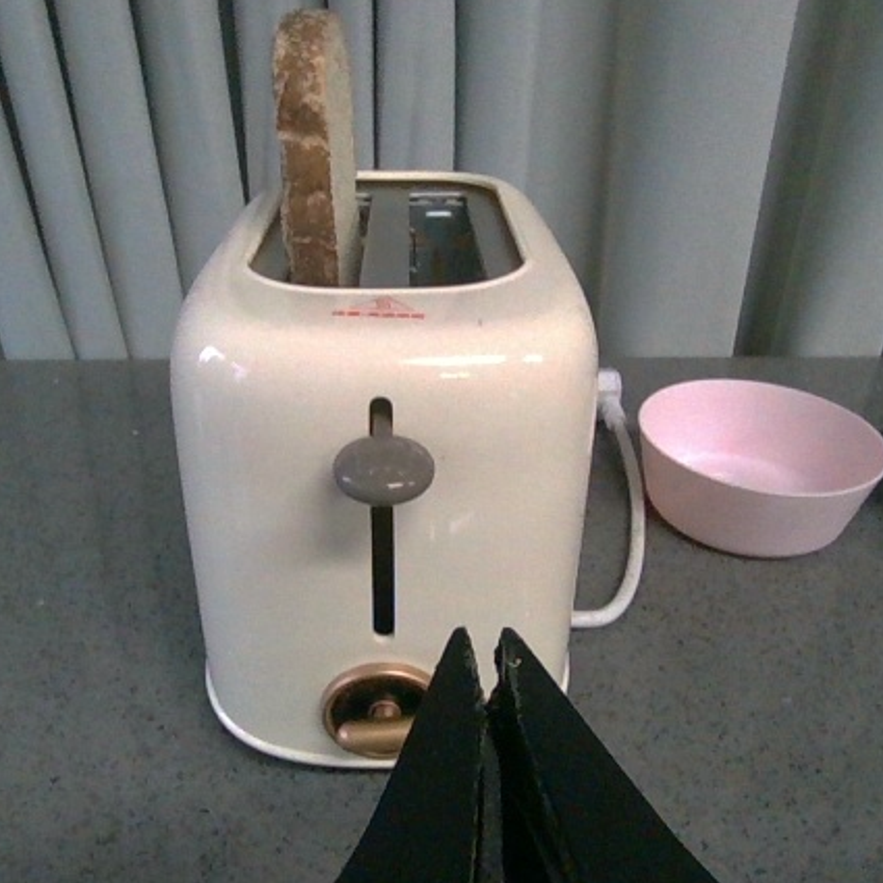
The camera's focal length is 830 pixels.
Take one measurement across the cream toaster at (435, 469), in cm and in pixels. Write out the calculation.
Real size ≈ 11.6 cm
Opposite edges: (179, 469), (589, 469)
Size in pixels = 589 - 179 = 410 px
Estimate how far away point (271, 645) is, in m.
0.249
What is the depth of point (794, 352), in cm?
60.8
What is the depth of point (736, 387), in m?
0.459
